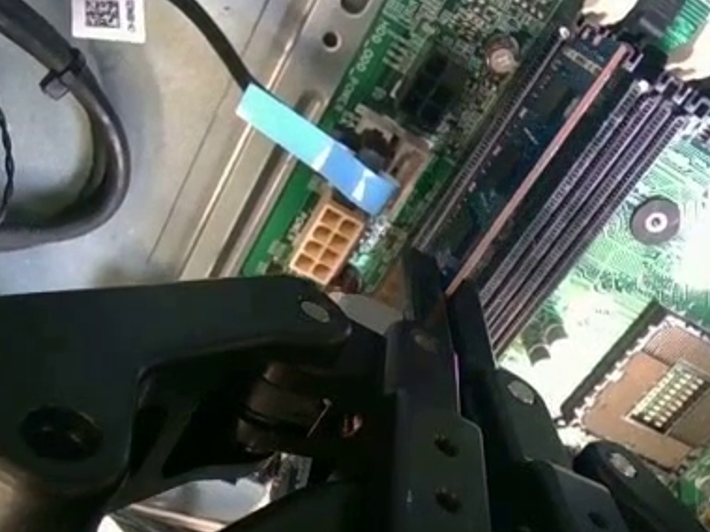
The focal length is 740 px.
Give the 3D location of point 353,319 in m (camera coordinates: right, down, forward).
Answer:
(0.000, 0.009, 0.122)

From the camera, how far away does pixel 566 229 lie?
0.552 ft

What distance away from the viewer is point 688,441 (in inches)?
7.84

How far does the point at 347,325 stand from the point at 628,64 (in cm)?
7.6

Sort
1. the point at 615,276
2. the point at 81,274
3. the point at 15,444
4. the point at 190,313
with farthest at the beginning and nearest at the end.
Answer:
the point at 81,274, the point at 615,276, the point at 190,313, the point at 15,444

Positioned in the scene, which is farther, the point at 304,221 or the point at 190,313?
the point at 304,221

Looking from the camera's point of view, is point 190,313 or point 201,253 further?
point 201,253

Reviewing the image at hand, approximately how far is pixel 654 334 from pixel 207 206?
4.64 inches

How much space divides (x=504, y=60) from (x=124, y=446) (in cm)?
11.0

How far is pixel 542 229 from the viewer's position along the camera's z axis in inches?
6.67

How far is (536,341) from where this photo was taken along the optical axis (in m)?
0.19

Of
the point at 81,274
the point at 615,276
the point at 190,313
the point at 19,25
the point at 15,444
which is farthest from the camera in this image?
the point at 81,274

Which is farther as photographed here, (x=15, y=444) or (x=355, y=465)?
(x=355, y=465)

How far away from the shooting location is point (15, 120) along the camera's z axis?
0.596 feet

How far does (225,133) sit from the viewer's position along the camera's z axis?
181mm

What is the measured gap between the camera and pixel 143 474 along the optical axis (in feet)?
0.32

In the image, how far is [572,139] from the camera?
15.9 cm

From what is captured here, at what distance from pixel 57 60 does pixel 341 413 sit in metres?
0.10

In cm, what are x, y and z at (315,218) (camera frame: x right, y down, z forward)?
(-0.8, -1.0, 16.4)

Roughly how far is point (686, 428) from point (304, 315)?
0.448 ft

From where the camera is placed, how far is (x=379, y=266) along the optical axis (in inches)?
6.95

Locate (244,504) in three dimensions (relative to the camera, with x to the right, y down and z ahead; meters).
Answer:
(-0.035, 0.075, 0.231)

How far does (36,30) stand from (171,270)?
65mm
